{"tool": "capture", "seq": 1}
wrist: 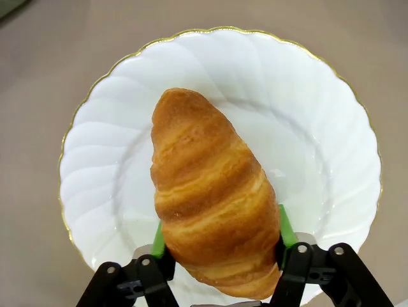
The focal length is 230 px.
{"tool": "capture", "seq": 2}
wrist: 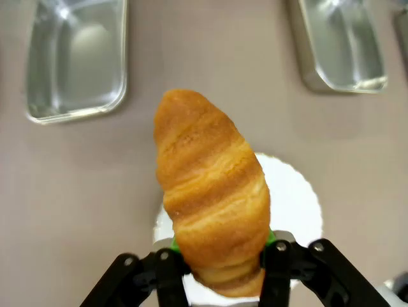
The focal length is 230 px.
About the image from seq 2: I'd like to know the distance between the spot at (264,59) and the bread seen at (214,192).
23.5 cm
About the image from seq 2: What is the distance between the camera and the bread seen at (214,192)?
10.1 cm
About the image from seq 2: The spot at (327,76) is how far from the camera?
28.2 cm
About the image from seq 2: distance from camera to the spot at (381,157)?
30.7 cm
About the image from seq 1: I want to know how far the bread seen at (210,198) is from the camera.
10.5 cm
